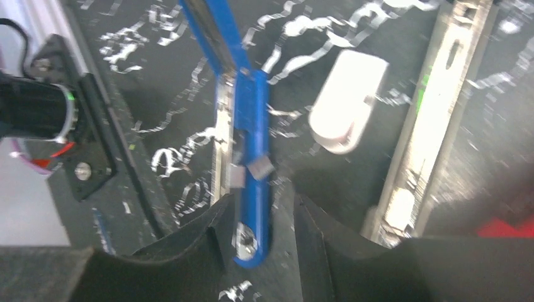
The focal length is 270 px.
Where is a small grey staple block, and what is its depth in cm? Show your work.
Location: (260, 167)
Edges: (251, 174), (271, 161)
Apparent span = sqrt((271 - 251)**2 + (174 - 161)**2) = 24 px
True span ~ 1.7 cm
Depth = focal length * true span / apparent span = 270 * 1.7 / 24 = 19.1 cm
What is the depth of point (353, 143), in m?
0.19
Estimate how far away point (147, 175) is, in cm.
29.0
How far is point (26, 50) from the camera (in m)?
0.33
